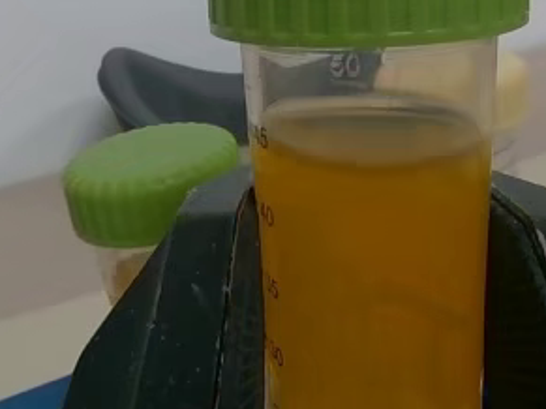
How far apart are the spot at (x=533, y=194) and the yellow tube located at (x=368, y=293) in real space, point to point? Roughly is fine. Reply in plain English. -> It's about 3 cm.
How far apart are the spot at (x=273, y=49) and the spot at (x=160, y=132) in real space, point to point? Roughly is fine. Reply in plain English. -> It's about 10 cm.
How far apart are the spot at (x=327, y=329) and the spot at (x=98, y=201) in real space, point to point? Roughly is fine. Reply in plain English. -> It's about 6 cm.
